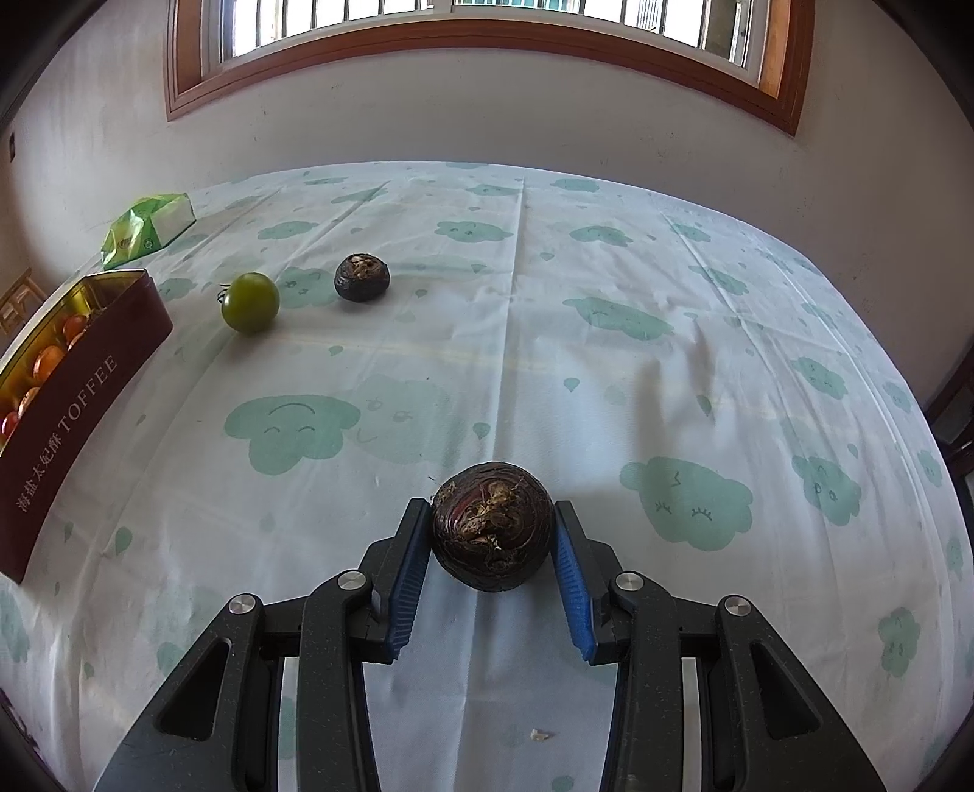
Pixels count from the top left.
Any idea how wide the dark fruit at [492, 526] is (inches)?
Approximately 1.4 inches.
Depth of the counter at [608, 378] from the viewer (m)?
Estimated at 0.183 meters.
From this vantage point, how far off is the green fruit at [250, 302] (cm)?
Estimated at 17.9 centimeters.
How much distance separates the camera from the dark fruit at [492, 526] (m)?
0.102 meters or so.
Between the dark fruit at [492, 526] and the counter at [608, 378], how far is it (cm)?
Just about 11.2 centimeters.
